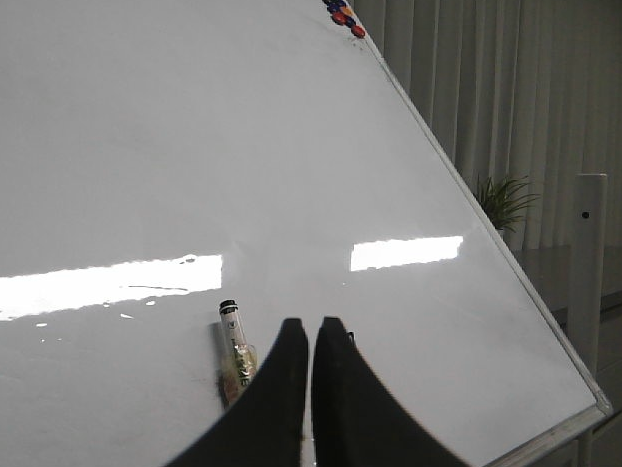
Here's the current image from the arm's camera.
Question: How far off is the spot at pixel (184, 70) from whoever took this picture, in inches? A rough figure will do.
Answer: The camera is 22 inches from the spot at pixel (184, 70).

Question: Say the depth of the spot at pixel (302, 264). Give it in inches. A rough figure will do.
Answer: I'd say 19 inches.

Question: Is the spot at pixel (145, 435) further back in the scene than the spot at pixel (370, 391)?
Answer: Yes.

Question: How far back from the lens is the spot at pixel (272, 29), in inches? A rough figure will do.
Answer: Around 29 inches.

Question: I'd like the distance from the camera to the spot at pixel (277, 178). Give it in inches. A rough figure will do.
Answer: Depth: 21 inches.

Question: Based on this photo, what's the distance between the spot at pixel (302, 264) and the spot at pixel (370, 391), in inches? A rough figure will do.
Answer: Looks like 16 inches.

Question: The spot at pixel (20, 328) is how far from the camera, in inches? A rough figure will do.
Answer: Looks like 13 inches.

